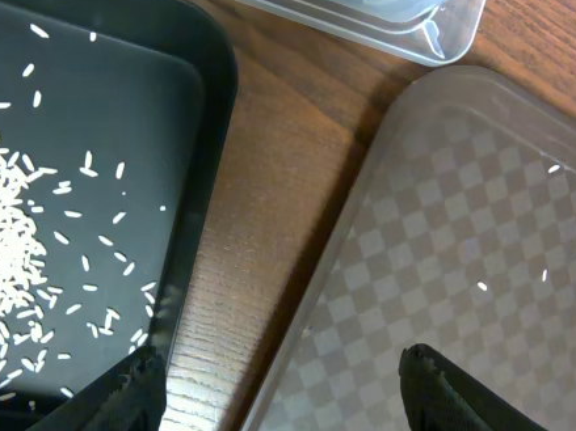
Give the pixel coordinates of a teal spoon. no teal spoon visible
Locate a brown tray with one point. (513, 241)
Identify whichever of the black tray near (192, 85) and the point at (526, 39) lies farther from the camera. the point at (526, 39)
